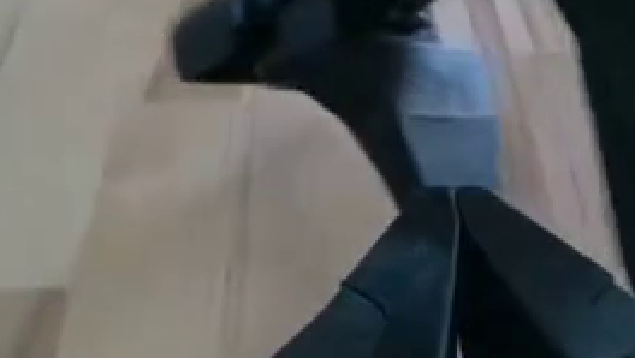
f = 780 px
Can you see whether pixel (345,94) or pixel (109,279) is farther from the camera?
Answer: pixel (109,279)
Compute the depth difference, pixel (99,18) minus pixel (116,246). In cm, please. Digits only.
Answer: 6.9
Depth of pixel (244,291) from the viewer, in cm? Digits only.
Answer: 21.0
